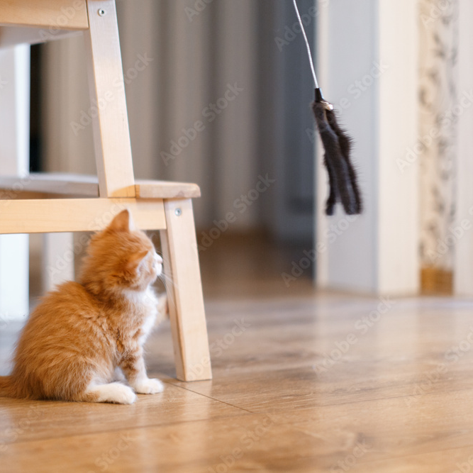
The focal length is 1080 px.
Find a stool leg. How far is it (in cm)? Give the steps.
Pixel: (184, 292)
Edges: (176, 200), (194, 380)
Span in pixels = sqrt((194 - 176)^2 + (380 - 200)^2) = 181 px
True span: about 22.2 cm
Distance = focal length * true span / span in pixels = 1080 * 22.2 / 181 = 132.5 cm
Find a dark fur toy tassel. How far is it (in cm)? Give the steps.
Pixel: (336, 158)
Edges: (319, 88), (350, 213)
Span in pixels = sqrt((350 - 319)^2 + (213 - 88)^2) = 129 px
True span: about 14.1 cm
Distance = focal length * true span / span in pixels = 1080 * 14.1 / 129 = 118.0 cm
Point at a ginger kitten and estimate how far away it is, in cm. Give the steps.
Pixel: (93, 326)
Edges: (47, 397), (148, 238)
Span in pixels = sqrt((148 - 47)^2 + (397 - 238)^2) = 188 px
True span: about 21.8 cm
Distance = focal length * true span / span in pixels = 1080 * 21.8 / 188 = 125.2 cm
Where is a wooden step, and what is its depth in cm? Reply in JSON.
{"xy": [85, 186], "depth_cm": 135.9}
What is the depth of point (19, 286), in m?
1.832
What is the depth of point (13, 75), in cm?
187.8
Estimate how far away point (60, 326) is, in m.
1.233
